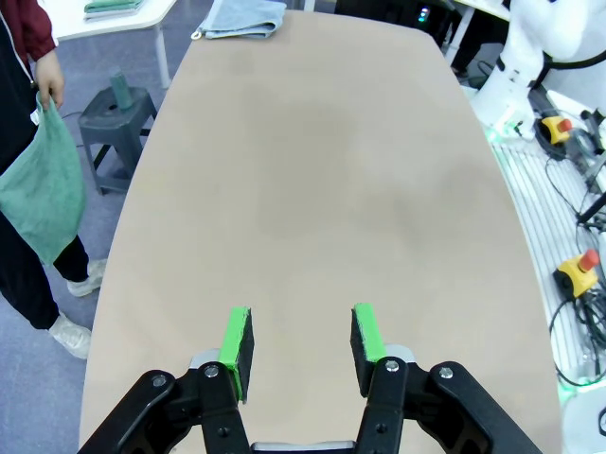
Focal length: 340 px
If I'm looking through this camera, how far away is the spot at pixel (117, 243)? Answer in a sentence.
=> The depth of the spot at pixel (117, 243) is 392mm.
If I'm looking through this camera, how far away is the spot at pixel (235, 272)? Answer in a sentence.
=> The depth of the spot at pixel (235, 272) is 391mm.
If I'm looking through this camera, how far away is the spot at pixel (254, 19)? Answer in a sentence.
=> The depth of the spot at pixel (254, 19) is 673mm.
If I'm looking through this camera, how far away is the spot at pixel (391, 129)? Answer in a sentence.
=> The depth of the spot at pixel (391, 129) is 551mm.
